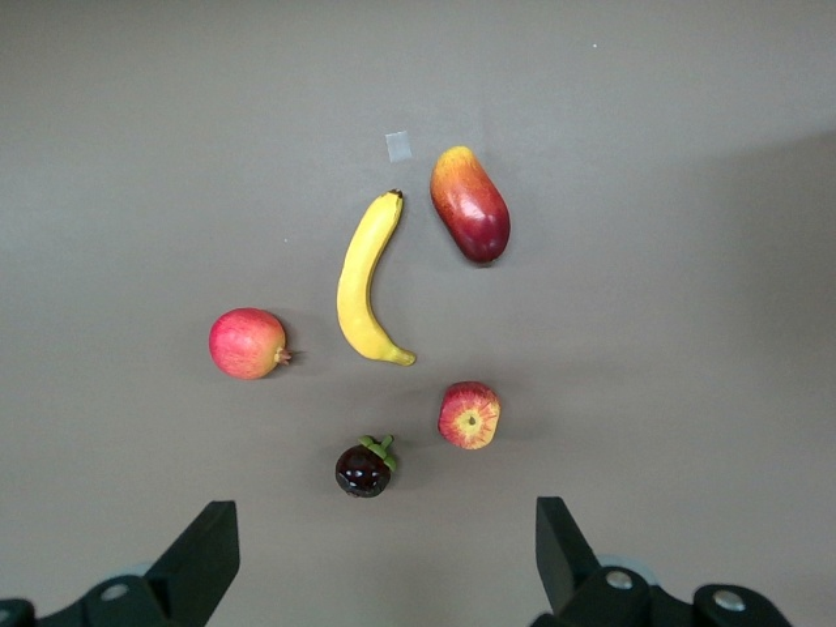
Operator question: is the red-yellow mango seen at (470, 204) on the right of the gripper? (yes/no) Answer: yes
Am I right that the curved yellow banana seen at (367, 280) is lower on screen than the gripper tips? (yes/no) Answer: no
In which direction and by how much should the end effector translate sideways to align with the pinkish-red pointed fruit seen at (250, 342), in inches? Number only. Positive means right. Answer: -6.6
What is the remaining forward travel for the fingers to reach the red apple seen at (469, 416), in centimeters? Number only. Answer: 35.4
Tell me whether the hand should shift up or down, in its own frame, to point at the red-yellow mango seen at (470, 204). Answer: up
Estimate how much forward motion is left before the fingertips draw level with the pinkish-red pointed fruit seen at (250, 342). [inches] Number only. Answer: 14.1
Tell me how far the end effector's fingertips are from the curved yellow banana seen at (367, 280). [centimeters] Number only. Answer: 39.8
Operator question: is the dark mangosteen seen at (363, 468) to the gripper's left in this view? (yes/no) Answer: yes
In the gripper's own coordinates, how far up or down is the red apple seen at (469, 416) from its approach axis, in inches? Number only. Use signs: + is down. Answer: 2.7
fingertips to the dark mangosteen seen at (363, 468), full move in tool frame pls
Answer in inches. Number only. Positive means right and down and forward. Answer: (-2.1, 5.2, 14.7)
